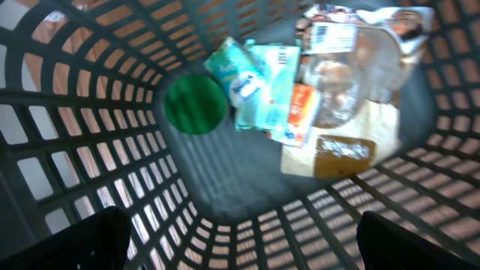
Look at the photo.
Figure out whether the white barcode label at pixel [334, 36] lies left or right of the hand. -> right
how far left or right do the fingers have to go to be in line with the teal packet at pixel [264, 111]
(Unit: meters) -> right: 0.03
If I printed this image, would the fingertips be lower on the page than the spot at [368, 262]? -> no
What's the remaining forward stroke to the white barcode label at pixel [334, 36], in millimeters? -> 252
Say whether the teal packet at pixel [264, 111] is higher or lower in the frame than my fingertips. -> higher
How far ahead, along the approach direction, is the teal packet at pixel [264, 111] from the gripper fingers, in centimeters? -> 22
